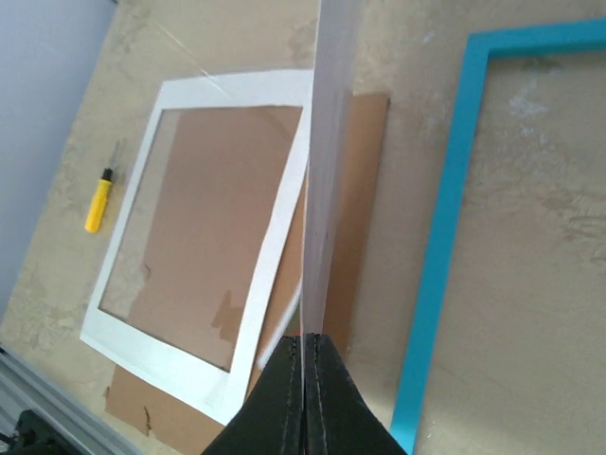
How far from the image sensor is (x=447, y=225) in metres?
0.310

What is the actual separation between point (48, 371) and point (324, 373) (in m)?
0.632

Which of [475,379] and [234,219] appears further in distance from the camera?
[234,219]

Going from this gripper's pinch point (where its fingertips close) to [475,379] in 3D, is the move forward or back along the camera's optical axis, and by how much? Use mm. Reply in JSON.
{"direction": "forward", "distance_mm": 190}

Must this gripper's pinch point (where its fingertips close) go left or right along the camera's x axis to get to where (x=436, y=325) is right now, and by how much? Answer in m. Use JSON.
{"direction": "right", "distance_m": 0.106}

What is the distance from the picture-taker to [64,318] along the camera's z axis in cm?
55.1

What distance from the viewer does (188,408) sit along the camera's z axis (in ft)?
1.314

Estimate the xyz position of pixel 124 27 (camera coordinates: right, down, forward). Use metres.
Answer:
(-0.330, -0.366, 0.677)

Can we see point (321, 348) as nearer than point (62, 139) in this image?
Yes

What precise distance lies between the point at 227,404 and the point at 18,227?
0.564 m

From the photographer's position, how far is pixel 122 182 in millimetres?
562

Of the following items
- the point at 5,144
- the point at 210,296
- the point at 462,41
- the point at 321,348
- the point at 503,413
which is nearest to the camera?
the point at 321,348

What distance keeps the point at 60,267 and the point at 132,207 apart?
0.585ft

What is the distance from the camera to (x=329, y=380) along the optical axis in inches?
2.62

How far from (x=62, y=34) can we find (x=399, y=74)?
2.149 feet

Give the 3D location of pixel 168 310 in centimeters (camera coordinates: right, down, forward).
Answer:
(-16.5, 10.4, 45.2)

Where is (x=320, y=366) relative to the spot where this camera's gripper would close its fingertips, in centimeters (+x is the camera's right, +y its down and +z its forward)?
(0.3, -0.6, -2.4)

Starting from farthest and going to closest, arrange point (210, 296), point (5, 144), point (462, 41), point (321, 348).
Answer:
1. point (5, 144)
2. point (210, 296)
3. point (462, 41)
4. point (321, 348)

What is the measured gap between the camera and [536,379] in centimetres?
26.8

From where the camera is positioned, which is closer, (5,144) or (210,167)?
(210,167)

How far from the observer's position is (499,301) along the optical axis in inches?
11.45

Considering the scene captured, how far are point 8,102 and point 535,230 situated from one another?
0.802 meters

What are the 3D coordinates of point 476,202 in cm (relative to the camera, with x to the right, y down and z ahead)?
(14.9, -2.0, 31.7)

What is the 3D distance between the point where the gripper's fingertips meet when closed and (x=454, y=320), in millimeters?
245

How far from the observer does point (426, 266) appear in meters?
0.309

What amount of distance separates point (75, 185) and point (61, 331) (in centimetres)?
24.1

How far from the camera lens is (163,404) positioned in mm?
418
